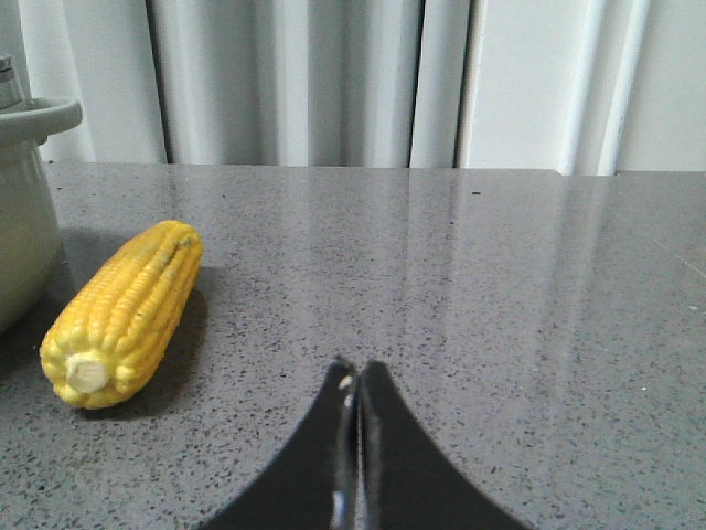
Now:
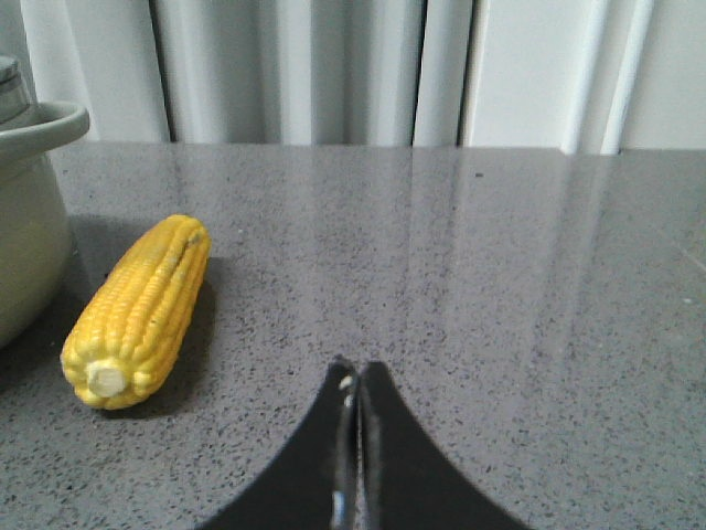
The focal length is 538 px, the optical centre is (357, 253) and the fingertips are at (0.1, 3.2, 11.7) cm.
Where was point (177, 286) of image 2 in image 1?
[166, 283]
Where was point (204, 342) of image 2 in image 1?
[193, 346]
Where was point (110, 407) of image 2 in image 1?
[91, 407]
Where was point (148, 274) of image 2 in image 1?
[136, 270]
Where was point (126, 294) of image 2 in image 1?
[112, 287]
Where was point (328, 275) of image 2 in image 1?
[323, 283]
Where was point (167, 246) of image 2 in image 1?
[157, 246]
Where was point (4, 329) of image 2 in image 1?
out of view
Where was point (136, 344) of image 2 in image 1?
[120, 336]
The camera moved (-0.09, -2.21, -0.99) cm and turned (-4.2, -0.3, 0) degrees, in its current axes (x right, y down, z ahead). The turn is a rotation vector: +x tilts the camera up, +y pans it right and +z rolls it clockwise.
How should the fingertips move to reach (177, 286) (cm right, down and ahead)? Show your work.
In image 1: (166, 283)
Lens distortion: small
Without the rotation = (166, 283) rotated by (4.2, 0.3, 0) degrees = (169, 244)
Parallax in y = 244 - 286 = -42 px
Pixels from centre = 244 - 253 = -9 px
Depth = (focal length * move down - pixels from centre * move ahead) / parallax = (538 * (-2.21) - (-9) * (-0.99)) / (-42) = (-1188.98 - 8.91) / (-42) = -1197.89 / (-42) = 28.5 cm
Right of the camera = (x - centre x) * depth / focal length = (177 - 357) * 28.5 / 538 = -9.5 cm
Down from the camera = (y - centre y) * depth / focal length = (286 - 253) * 28.5 / 538 = 1.7 cm
From the fingertips = (right, down, depth) - fingertips = (-9.5, 1.7, 28.5) - (0.1, 3.2, 11.7) = (-9.6, -1.5, 16.8) cm
Would the fingertips close on that exact spot? no
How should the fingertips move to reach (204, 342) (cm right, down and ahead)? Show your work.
In image 1: (193, 346)
Lens distortion: small
Without the rotation = (193, 346) rotated by (4.2, 0.3, 0) degrees = (198, 306)
Parallax in y = 306 - 342 = -36 px
Pixels from centre = 306 - 253 = 53 px
Depth = (focal length * move down - pixels from centre * move ahead) / parallax = (538 * (-2.21) - 53 * (-0.99)) / (-36) = (-1188.98 - (-52.47)) / (-36) = -1136.51 / (-36) = 31.6 cm
Right of the camera = (x - centre x) * depth / focal length = (204 - 357) * 31.6 / 538 = -9.0 cm
Down from the camera = (y - centre y) * depth / focal length = (342 - 253) * 31.6 / 538 = 5.2 cm
From the fingertips = (right, down, depth) - fingertips = (-9.0, 5.2, 31.6) - (0.1, 3.2, 11.7) = (-9.1, 2.0, 19.9) cm
Would the fingertips close on that exact spot? no
